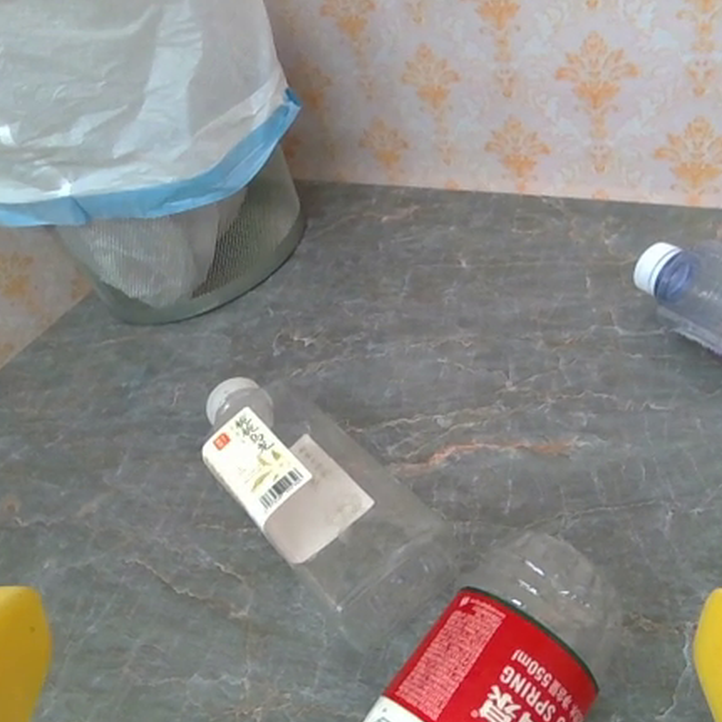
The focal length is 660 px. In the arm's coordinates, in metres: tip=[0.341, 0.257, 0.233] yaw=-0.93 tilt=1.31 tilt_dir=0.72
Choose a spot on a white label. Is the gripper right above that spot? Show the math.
White label: at (247, 458)
Where the gripper would land: below the image
Error right in the image ≈ -0.119 m
Error up in the image ≈ 0.192 m
Image right, in the arm's axes = (cos(yaw), sin(yaw)) = (cos(-0.93), sin(-0.93)) = (0.598, -0.802)
Image up, in the arm's axes = (-sin(yaw), cos(yaw)) = (0.802, 0.598)
Move = error right × image right + error up × image up = -0.119 × (0.598, -0.802) + 0.192 × (0.802, 0.598) = (0.083, 0.210) m
Goal = tip + move = (0.341, 0.257) + (0.083, 0.210) = (0.424, 0.467) m
Distance to move = √(0.083² + 0.210²) = 0.226 m
Lined up (within 0.02 m)? 0.226 ≥ 0.02, so no
